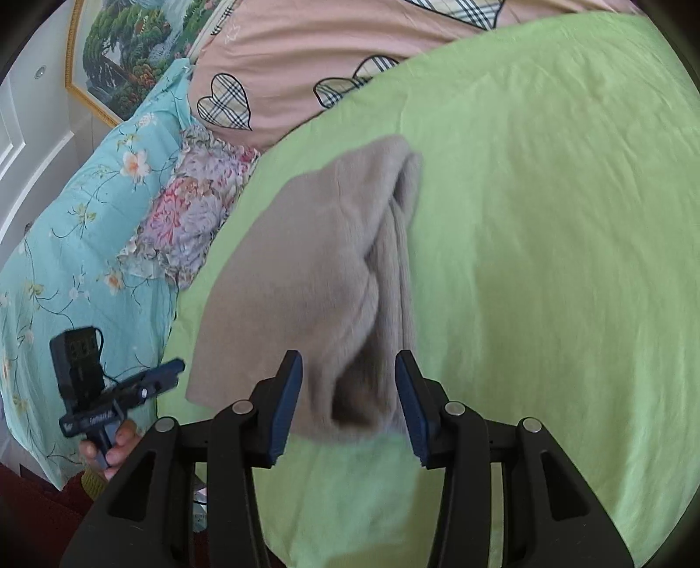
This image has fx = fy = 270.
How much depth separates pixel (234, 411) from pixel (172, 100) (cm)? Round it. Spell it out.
Forty-seven centimetres

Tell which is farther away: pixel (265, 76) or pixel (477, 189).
Pixel (265, 76)

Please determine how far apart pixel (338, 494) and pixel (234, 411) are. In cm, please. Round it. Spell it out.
Twelve centimetres

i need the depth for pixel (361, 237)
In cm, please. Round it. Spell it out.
Seventeen centimetres

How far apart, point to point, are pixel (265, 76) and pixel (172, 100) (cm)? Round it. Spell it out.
Thirty-nine centimetres

